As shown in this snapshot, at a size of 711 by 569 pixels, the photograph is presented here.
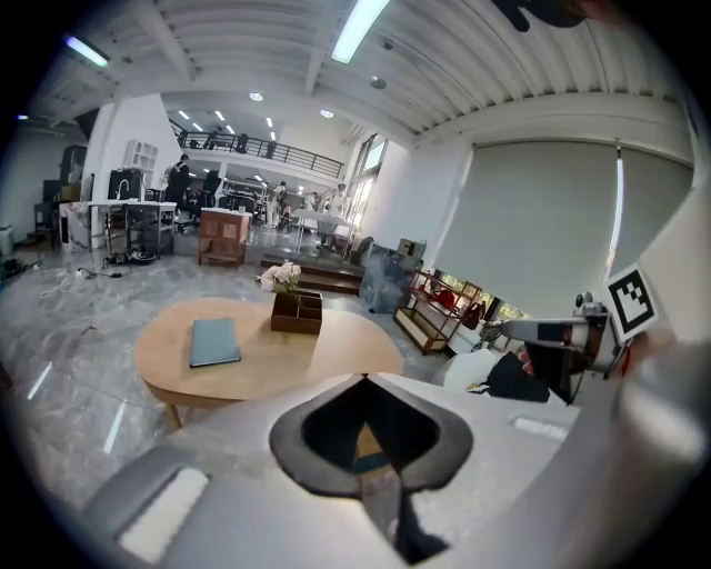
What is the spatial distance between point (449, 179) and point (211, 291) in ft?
9.646

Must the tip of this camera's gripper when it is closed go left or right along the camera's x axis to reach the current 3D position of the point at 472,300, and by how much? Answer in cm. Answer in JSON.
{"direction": "right", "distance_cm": 102.4}

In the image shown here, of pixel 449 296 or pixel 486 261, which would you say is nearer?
pixel 486 261

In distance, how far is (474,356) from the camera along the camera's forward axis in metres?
0.989

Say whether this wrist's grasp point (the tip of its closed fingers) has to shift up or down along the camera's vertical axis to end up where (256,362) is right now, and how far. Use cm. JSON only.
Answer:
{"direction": "down", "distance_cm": 16.9}

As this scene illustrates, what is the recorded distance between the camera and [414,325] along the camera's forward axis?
5.402ft

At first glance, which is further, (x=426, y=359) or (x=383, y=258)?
(x=383, y=258)

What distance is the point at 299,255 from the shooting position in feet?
8.930

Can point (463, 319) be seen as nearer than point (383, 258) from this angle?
Yes

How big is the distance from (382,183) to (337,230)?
1.353 m

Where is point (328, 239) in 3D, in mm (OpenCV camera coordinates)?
(-730, -1152, 3855)

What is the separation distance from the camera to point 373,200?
335.5 centimetres

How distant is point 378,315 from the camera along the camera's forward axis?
6.582ft

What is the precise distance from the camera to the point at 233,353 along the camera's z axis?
0.414 m

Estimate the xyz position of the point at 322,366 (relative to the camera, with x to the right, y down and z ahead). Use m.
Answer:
(-0.117, 0.254, 0.505)

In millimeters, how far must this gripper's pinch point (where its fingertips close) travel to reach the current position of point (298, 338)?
553

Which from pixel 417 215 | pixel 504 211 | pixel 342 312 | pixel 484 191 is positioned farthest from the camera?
pixel 417 215

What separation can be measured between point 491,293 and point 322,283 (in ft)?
6.412

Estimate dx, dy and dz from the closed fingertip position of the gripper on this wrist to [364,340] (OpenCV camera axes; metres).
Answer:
(0.018, 0.177, 0.597)

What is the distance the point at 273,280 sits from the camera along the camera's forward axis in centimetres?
53.7

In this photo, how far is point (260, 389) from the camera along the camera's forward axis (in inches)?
14.05

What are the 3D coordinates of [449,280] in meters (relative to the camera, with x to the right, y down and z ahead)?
(1.161, -0.092, 1.994)

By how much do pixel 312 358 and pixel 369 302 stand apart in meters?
1.573

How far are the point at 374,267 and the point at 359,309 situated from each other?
0.554 m

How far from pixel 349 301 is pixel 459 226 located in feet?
5.376

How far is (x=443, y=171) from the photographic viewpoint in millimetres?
1770

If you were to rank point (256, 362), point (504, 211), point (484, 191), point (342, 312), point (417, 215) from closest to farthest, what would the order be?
point (256, 362), point (342, 312), point (504, 211), point (484, 191), point (417, 215)
